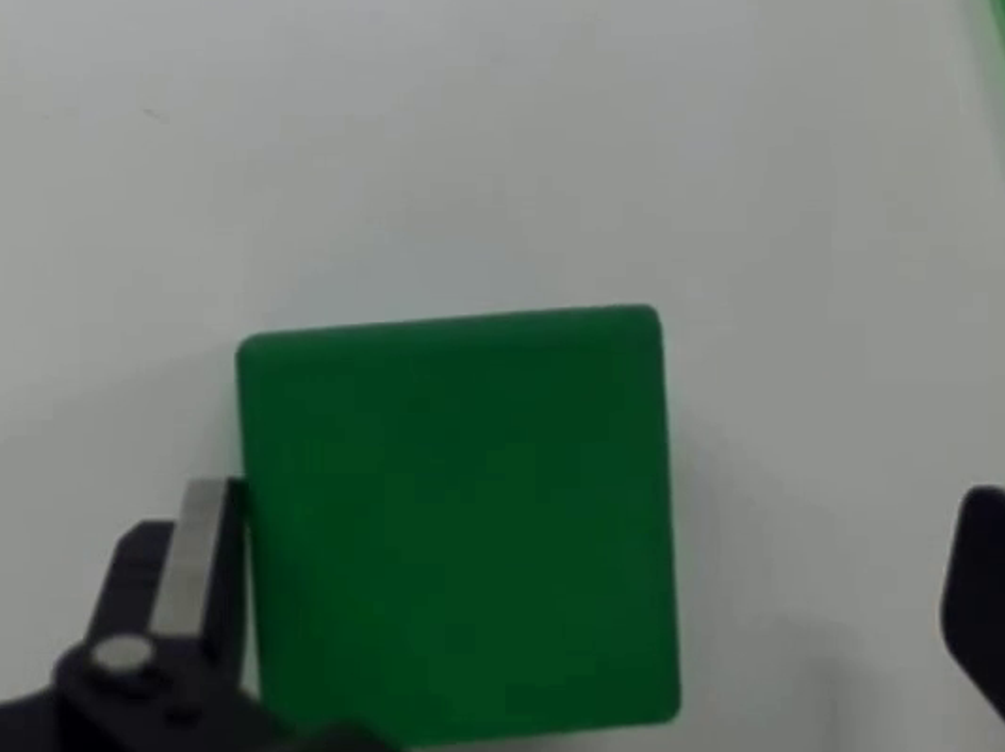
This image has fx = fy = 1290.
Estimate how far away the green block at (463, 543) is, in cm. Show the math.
True span ≈ 5.2 cm
Opposite edges: (446, 321), (478, 738)
Span in pixels = √((478 - 446)² + (738 - 321)²) = 418 px
Depth = focal length × true span / span in pixels = 1290 × 5.2 / 418 = 16.0 cm
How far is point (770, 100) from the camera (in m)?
0.199
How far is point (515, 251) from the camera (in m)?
0.198
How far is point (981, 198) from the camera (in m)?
0.201
